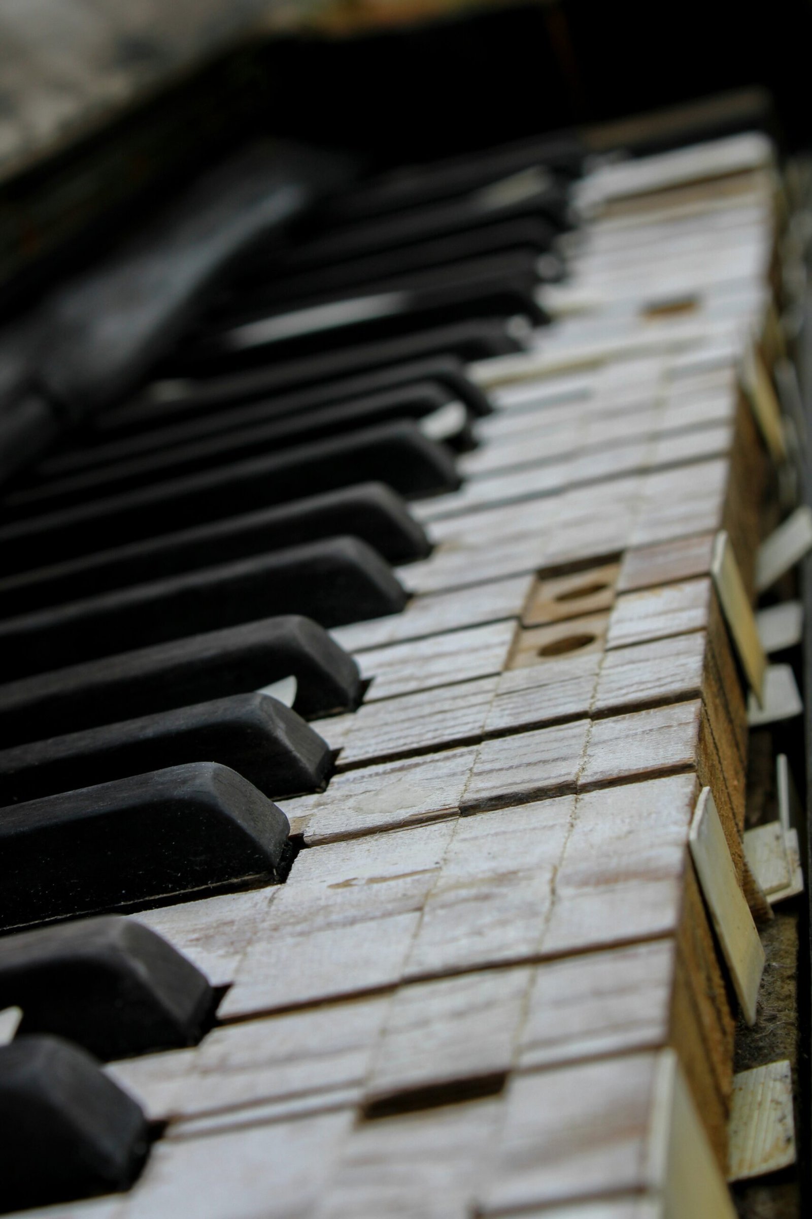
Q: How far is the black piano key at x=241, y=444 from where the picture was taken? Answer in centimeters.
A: 41
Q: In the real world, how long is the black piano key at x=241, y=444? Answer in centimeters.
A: 8
